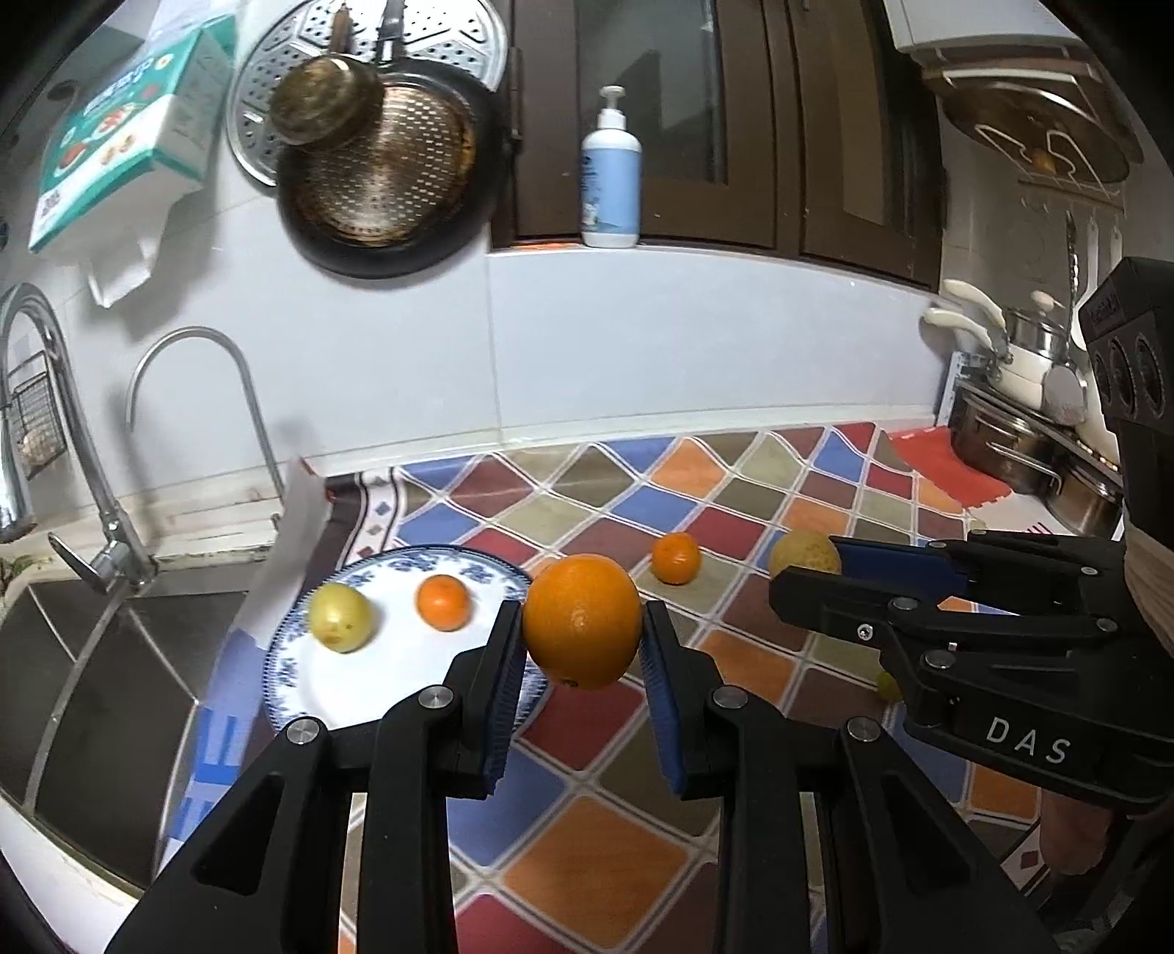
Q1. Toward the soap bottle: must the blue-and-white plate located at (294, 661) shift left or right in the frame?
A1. right

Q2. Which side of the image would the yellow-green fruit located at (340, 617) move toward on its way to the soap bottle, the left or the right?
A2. right

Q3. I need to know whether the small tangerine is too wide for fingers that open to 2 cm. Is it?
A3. yes

